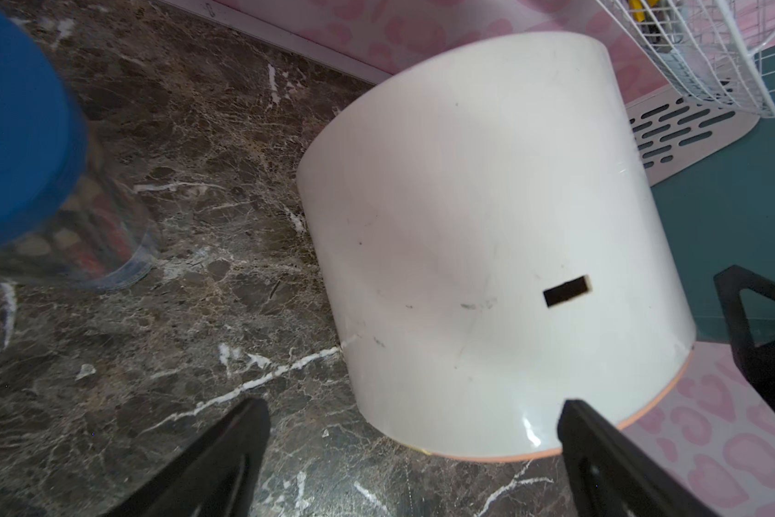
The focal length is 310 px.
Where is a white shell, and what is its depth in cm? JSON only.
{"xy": [483, 251], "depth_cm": 13.8}
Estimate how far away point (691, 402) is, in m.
0.57
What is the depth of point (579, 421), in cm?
9.0
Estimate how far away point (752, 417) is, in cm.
51.2
